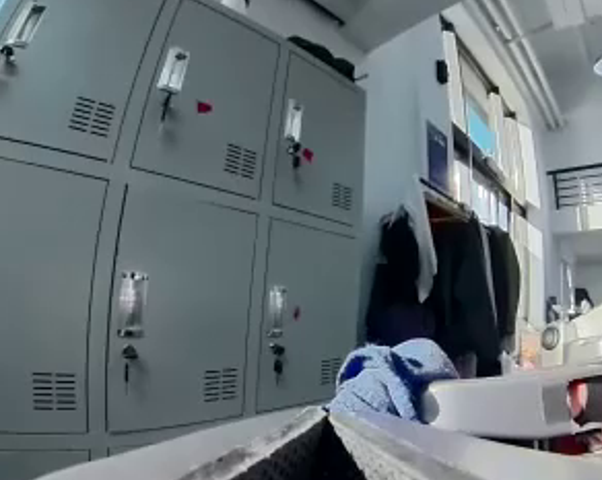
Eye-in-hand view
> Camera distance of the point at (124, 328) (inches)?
roughly 18.4 inches
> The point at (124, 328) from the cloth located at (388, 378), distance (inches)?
roughly 18.6 inches
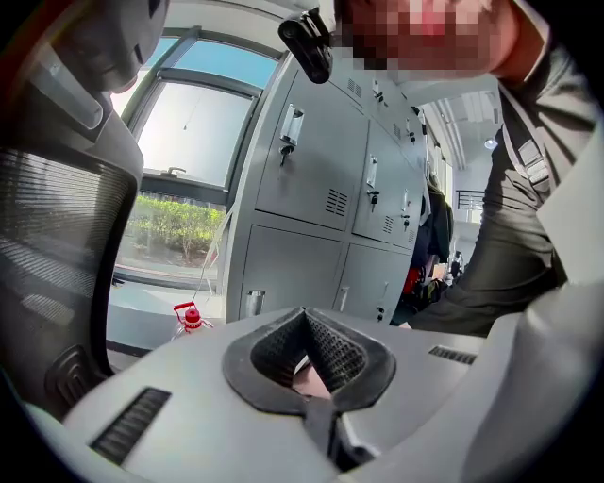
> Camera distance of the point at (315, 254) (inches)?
roughly 14.4 inches
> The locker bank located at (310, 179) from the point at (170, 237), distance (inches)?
roughly 37.1 inches
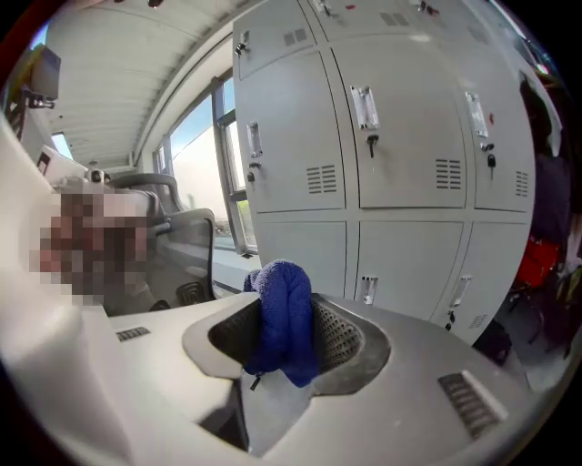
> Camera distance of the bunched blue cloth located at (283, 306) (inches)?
roughly 3.3 inches
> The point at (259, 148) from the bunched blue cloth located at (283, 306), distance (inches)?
roughly 15.4 inches
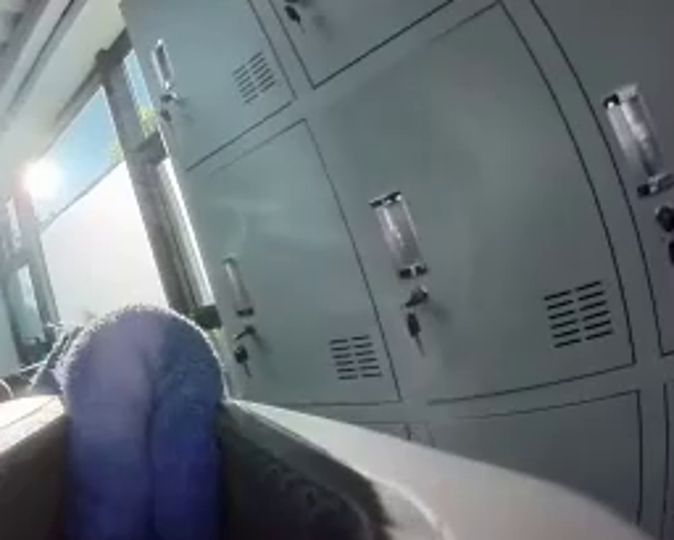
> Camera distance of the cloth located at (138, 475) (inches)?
roughly 3.1 inches
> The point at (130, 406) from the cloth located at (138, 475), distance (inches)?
roughly 0.6 inches
